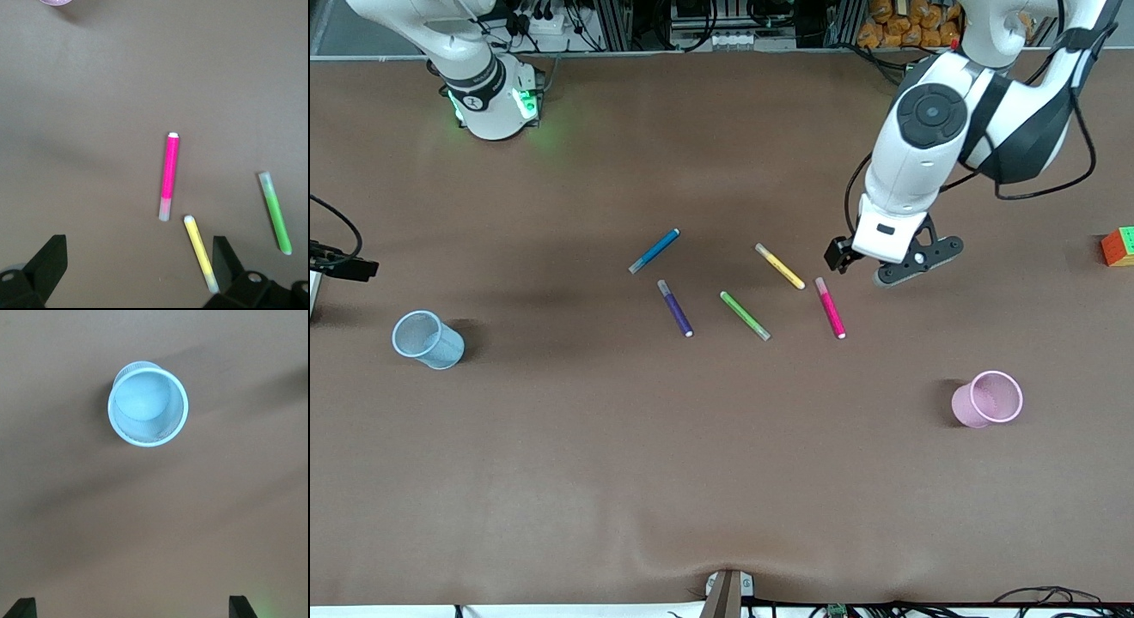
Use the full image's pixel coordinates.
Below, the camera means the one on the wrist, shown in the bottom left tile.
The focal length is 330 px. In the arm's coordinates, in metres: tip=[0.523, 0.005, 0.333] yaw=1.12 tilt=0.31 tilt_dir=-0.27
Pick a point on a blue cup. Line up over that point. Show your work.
Blue cup: at (148, 402)
Spot straight below the gripper: (130, 429)
Error right in the picture ~ 0.026 m
Error up in the picture ~ 0.038 m
Picture right, in the arm's axes = (cos(yaw), sin(yaw)) = (cos(1.12), sin(1.12)) = (0.436, 0.900)
Picture up, in the arm's axes = (-sin(yaw), cos(yaw)) = (-0.900, 0.436)
Move = error right * picture right + error up * picture up = 0.026 * (0.436, 0.900) + 0.038 * (-0.900, 0.436) = (-0.023, 0.040) m
New position = tip + move = (0.523, 0.005) + (-0.023, 0.040) = (0.500, 0.045) m
Length of the move = sqrt((-0.023)**2 + 0.040**2) = 0.046 m
Lined up to begin with (within 0.02 m)? 0.046 >= 0.02, so no
